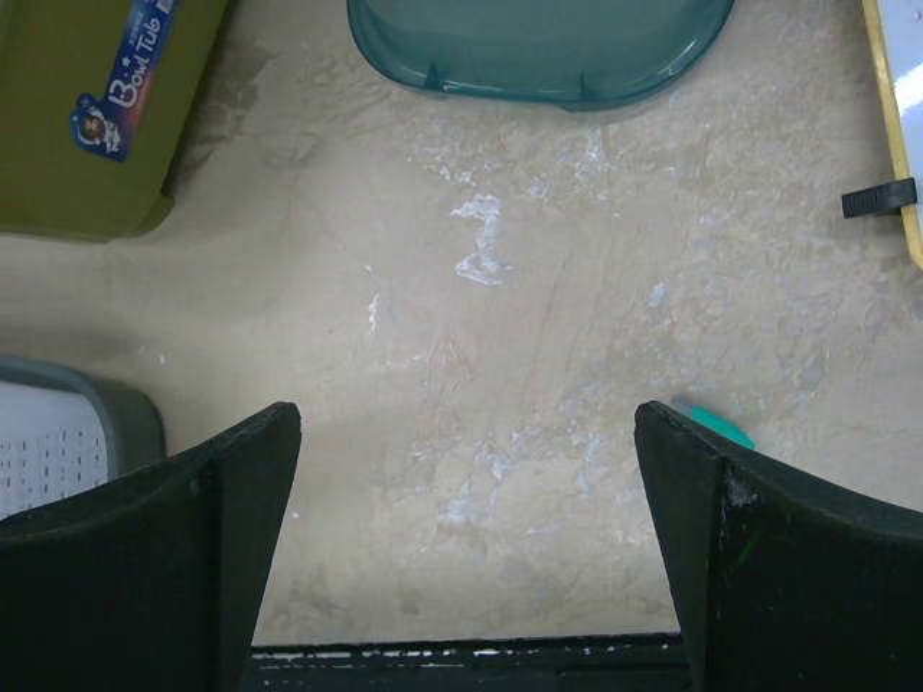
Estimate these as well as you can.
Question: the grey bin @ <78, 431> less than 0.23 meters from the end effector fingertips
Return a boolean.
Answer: False

